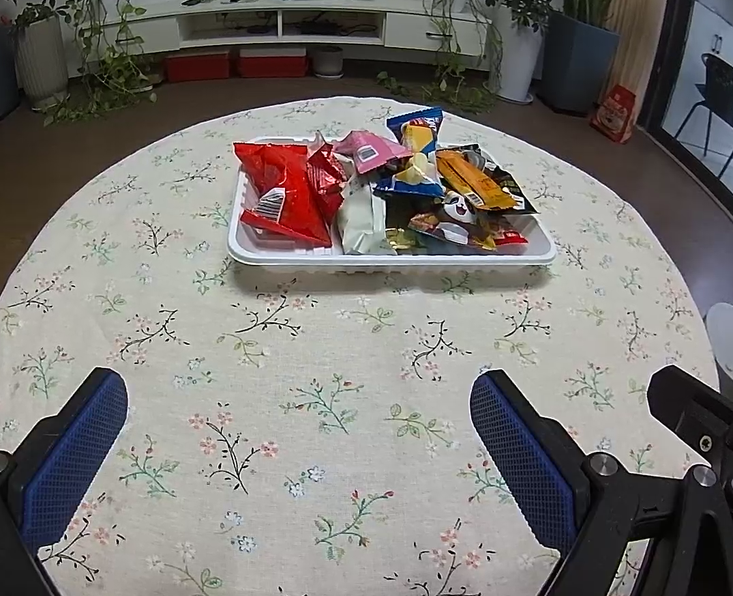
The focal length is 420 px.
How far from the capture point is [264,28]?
1.713 meters

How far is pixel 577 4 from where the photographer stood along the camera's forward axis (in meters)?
1.528

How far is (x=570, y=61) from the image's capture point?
1.683 meters

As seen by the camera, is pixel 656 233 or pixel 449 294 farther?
pixel 656 233

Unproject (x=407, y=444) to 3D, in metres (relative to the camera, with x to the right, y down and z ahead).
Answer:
(0.023, 0.075, 0.207)

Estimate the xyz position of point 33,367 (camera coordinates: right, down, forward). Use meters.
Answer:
(-0.197, 0.048, 0.193)

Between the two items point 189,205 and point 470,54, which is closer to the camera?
point 189,205

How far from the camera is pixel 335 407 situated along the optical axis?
0.711ft

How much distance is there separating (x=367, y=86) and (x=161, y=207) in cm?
180.5

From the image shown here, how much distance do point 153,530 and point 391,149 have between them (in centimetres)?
29.2

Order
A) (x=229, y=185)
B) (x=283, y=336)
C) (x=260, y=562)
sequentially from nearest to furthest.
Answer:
(x=260, y=562) < (x=283, y=336) < (x=229, y=185)

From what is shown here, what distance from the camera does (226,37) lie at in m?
1.648

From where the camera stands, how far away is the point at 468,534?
0.579 feet

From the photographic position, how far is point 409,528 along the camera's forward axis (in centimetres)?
17.7

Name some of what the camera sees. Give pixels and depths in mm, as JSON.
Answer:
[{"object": "red packet", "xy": [286, 188], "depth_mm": 289}, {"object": "floral tablecloth", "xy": [310, 499], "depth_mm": 180}, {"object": "white tray", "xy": [389, 259], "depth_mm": 273}]

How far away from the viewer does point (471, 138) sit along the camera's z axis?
0.472 meters

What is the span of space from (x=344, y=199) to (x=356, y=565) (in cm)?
23.3

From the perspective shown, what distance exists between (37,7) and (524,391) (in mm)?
2336
